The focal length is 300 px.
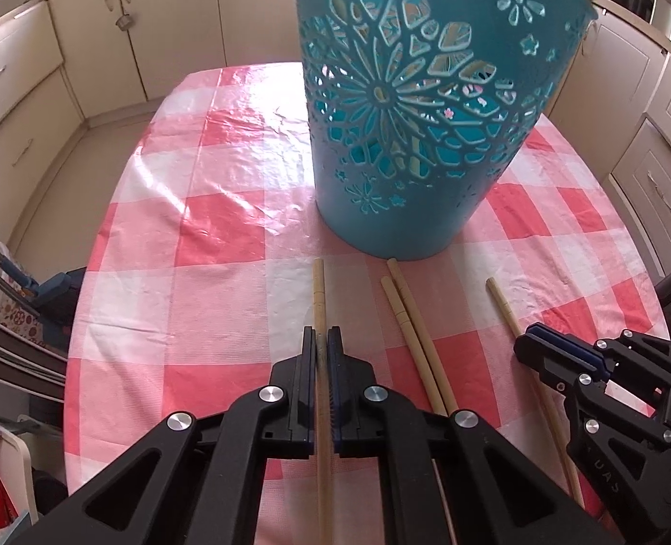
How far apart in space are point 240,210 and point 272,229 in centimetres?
2.6

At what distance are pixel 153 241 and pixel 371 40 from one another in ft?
0.533

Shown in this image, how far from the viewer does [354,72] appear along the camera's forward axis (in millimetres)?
80

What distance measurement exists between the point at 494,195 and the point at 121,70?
4.272ft

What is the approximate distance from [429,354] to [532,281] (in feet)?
0.321

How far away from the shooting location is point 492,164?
0.103 metres

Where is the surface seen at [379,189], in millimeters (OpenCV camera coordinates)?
(19, -35, 122)

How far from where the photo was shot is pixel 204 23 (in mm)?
666

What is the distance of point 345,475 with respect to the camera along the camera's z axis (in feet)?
0.358

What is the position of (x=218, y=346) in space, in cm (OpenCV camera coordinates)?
(-5.7, 3.7, 13.3)

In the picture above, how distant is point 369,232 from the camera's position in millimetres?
151

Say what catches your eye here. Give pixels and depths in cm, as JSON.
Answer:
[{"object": "tabletop", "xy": [222, 217], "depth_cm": 17.2}]

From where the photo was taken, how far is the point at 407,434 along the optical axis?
2.55 inches

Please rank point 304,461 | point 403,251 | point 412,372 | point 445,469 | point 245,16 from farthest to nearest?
point 245,16
point 403,251
point 412,372
point 304,461
point 445,469

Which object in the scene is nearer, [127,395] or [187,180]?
[127,395]

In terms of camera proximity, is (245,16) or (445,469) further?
(245,16)

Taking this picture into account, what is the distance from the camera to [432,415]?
0.253 ft

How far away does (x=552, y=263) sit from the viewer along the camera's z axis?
7.00 inches
